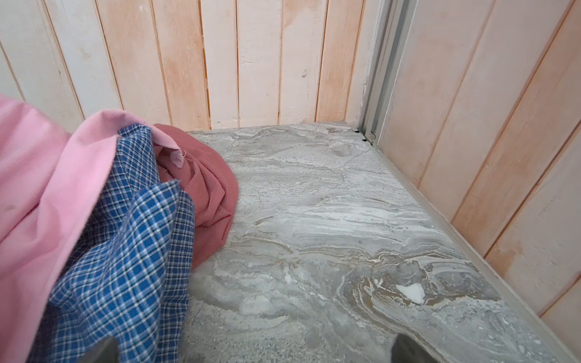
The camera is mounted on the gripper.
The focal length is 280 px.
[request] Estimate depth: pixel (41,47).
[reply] Estimated at 349 millimetres.
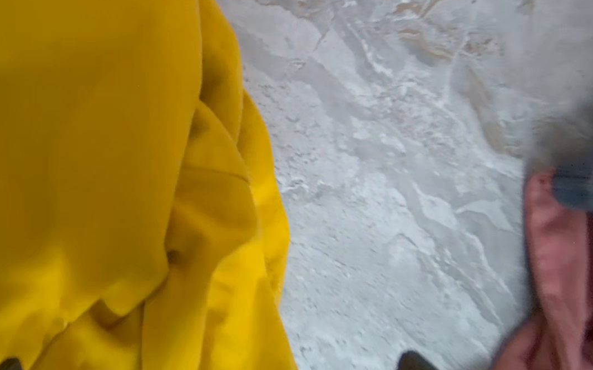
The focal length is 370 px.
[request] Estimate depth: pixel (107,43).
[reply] Estimated at 92 millimetres.
